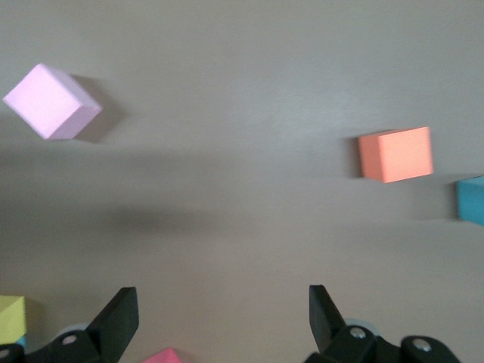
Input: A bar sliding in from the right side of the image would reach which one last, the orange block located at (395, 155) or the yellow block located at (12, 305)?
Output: The yellow block.
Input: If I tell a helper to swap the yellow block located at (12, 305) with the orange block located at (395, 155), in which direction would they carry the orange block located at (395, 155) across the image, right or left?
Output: Left.
